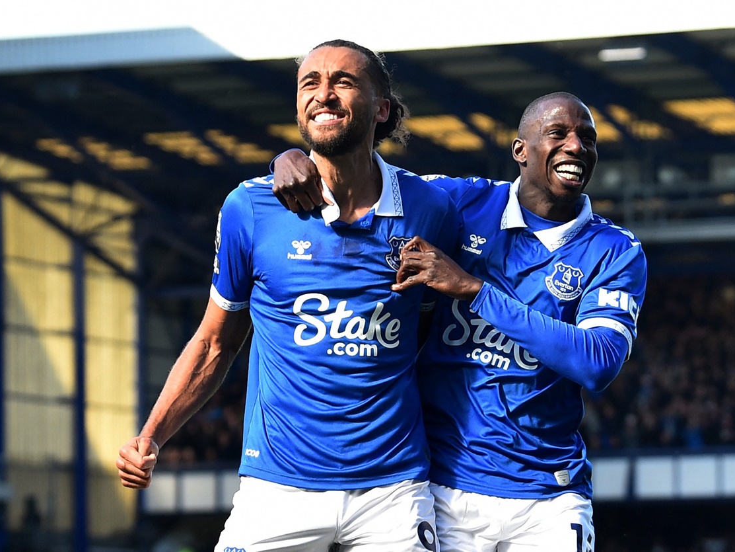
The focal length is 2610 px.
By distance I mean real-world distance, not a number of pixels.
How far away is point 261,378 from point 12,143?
42801 millimetres

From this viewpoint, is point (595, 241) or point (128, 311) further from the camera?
point (128, 311)

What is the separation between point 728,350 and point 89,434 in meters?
14.2

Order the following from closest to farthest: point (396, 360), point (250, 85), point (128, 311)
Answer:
point (396, 360) < point (250, 85) < point (128, 311)

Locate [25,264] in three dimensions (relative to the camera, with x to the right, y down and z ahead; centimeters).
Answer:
(-711, -25, 5417)

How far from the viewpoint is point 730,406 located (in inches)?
1940

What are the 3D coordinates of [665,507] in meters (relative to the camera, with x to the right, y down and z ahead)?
(5.88, 4.55, 51.30)

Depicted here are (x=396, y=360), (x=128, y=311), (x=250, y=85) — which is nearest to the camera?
(x=396, y=360)

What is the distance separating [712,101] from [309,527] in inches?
1458

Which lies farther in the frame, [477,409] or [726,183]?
[726,183]

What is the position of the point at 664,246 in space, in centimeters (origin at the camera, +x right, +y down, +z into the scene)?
(615, -62, 5402)

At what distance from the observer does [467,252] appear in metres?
8.32

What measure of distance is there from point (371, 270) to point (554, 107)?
1.29 m

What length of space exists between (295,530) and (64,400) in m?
49.4

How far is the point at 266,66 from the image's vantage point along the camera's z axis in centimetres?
4135

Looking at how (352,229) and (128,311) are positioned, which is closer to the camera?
(352,229)

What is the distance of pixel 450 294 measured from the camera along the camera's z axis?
760cm

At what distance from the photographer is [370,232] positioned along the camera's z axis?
7637 millimetres

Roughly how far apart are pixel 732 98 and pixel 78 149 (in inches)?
518

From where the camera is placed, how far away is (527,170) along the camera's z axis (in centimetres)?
869

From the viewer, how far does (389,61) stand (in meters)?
38.0

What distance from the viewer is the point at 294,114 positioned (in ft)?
149

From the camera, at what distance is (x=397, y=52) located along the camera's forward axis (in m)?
38.7
